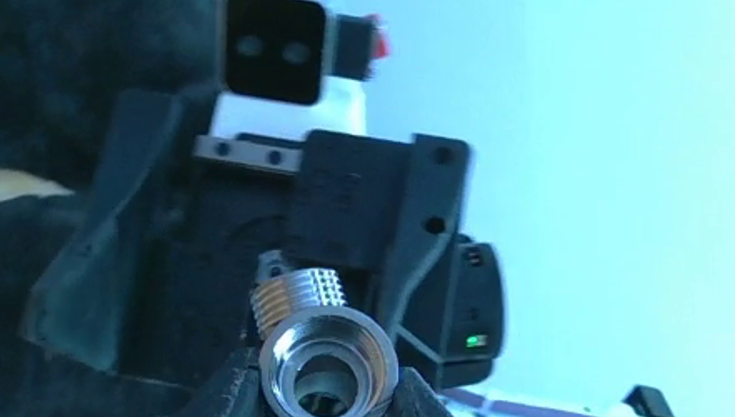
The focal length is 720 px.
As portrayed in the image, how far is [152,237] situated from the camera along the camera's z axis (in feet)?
0.790

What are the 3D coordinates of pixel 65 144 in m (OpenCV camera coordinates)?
(-0.163, -0.035, 0.387)

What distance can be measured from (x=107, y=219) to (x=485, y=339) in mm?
184

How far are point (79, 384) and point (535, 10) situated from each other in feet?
1.956

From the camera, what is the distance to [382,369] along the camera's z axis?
5.30 inches

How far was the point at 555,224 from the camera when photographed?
781mm

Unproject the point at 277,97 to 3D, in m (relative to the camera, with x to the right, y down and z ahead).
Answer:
(-0.036, -0.043, 0.288)

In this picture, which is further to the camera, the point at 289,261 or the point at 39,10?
the point at 39,10

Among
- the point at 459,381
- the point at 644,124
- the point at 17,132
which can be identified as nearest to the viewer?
the point at 459,381

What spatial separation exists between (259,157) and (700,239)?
658mm

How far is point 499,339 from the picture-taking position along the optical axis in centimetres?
32.6

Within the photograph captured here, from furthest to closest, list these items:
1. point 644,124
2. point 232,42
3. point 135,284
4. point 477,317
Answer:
1. point 644,124
2. point 477,317
3. point 232,42
4. point 135,284

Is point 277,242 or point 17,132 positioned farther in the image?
point 17,132

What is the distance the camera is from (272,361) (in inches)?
5.31

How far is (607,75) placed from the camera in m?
0.770

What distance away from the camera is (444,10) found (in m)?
0.759

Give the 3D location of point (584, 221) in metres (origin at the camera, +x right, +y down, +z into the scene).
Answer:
(0.230, 0.015, 0.782)

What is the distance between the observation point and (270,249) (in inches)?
10.01

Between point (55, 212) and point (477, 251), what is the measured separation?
0.214m

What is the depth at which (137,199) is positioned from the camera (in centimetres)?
22.4

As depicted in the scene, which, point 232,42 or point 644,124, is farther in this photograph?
point 644,124

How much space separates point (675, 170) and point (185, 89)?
572 millimetres

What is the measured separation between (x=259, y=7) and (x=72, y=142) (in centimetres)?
17.0
